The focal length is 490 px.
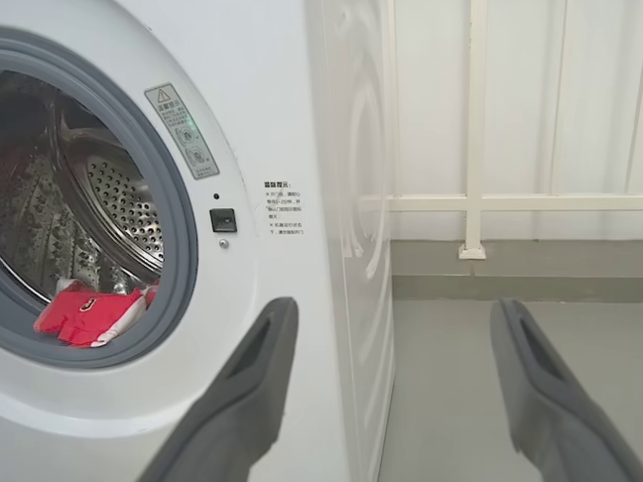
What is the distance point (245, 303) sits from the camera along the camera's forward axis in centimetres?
47.0

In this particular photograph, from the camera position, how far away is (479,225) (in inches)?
52.14

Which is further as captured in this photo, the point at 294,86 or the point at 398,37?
the point at 398,37

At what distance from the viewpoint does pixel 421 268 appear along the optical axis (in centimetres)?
128.9

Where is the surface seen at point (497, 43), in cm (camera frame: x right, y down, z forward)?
(46.3, -52.4, 127.0)

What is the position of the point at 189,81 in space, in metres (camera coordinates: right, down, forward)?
(-0.105, -0.127, 0.411)

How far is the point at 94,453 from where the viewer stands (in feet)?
1.85

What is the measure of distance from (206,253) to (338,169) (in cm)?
14.5

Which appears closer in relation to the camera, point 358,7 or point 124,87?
point 124,87

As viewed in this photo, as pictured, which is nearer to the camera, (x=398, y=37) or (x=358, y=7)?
(x=358, y=7)

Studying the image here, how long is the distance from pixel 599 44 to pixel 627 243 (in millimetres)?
553

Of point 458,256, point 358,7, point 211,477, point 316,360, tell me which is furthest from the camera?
point 458,256

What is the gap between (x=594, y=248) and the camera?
1311mm

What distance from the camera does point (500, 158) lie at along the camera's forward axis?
133.7 cm

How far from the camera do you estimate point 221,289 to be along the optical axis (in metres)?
0.47

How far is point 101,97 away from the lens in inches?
17.10

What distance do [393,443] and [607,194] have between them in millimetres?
924

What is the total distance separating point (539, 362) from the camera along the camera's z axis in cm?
9.0

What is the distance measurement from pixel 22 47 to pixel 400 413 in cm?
73.7

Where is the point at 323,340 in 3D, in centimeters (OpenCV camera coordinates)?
(0.2, 9.2, 44.7)

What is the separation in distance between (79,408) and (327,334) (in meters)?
0.32

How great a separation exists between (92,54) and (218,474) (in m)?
0.43

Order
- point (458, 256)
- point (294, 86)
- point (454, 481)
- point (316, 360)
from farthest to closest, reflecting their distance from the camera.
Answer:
1. point (458, 256)
2. point (454, 481)
3. point (316, 360)
4. point (294, 86)
